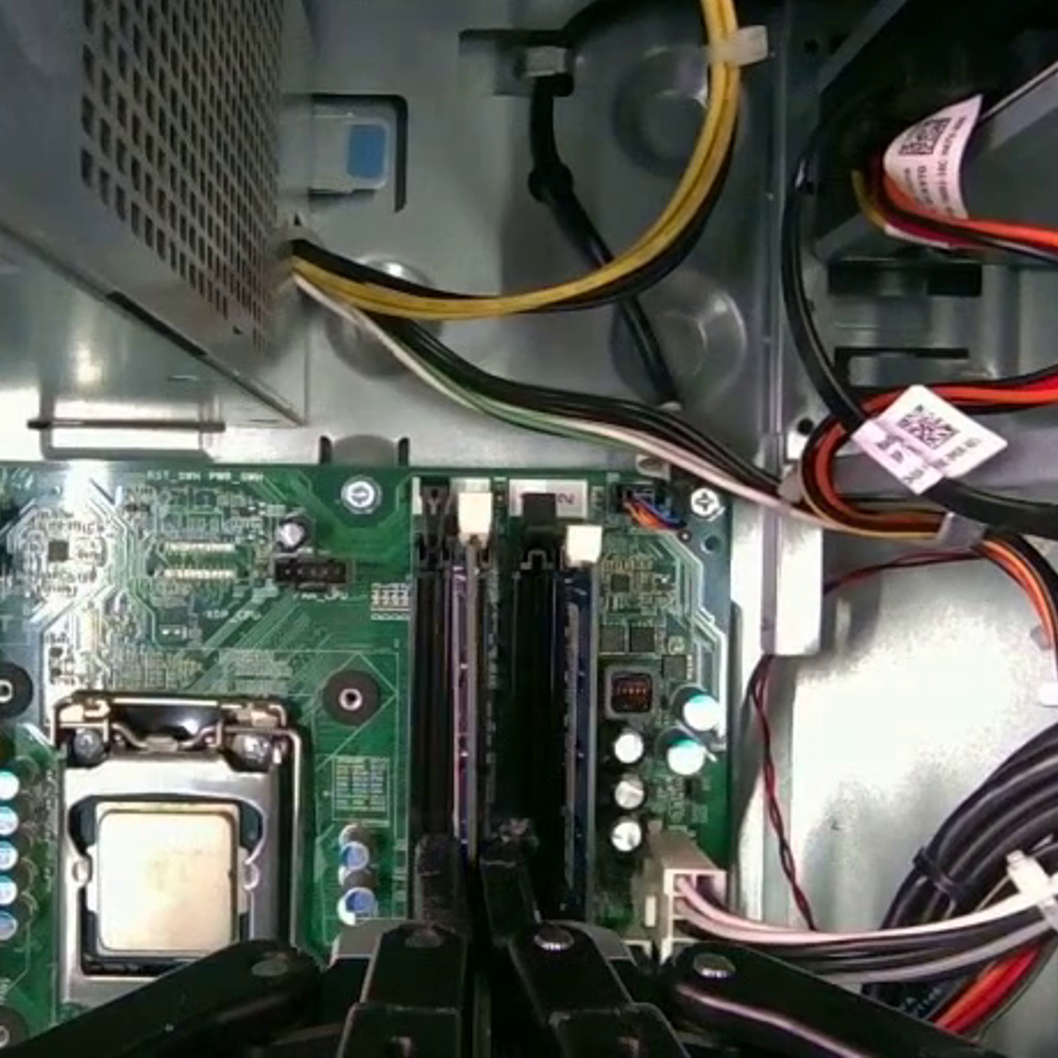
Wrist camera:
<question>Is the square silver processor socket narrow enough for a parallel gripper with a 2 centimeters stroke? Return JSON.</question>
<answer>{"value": false}</answer>
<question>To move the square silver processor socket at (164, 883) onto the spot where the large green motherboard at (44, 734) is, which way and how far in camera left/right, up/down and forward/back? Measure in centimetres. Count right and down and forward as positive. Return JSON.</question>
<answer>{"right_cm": -2.7, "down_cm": -3.0, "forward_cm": 0.5}</answer>
